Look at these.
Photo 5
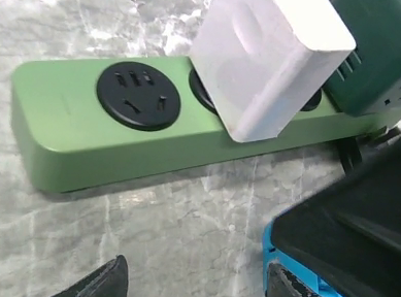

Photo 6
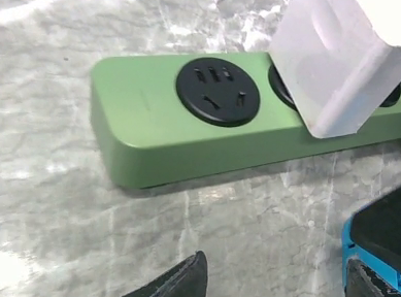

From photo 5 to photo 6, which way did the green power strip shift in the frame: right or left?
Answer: right
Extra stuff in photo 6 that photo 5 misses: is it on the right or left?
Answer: left
